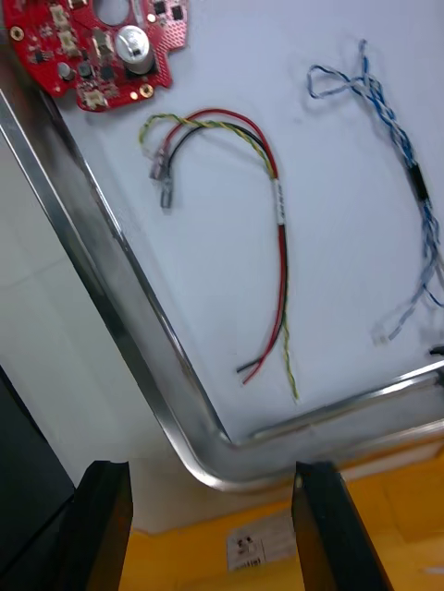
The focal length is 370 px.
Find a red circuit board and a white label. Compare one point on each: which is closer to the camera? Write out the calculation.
Red circuit board: pixel (41, 38), depth ~ 18.1 cm
White label: pixel (277, 536), depth ~ 22.3 cm
Depths: 18.1 < 22.3
Closer: red circuit board
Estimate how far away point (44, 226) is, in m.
0.221
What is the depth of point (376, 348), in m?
0.213
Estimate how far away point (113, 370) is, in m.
0.241
